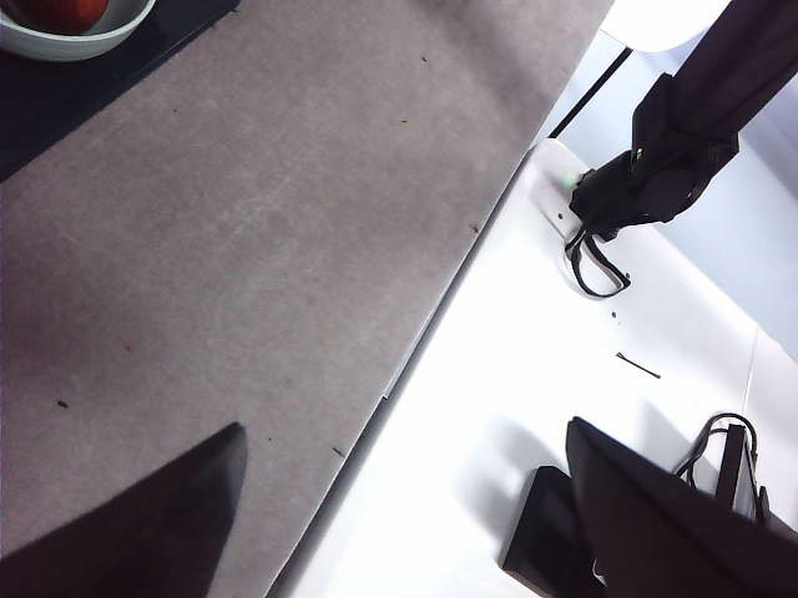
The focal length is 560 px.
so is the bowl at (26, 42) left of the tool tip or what Yes
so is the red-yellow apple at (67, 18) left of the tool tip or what Yes
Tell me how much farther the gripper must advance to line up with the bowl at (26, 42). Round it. Close to 22 cm.
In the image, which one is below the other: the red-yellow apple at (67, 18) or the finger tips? In the image, the finger tips are below the red-yellow apple at (67, 18).
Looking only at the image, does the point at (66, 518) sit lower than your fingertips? Yes.
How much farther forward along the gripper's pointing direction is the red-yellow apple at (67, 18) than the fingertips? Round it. Estimated 25 cm.
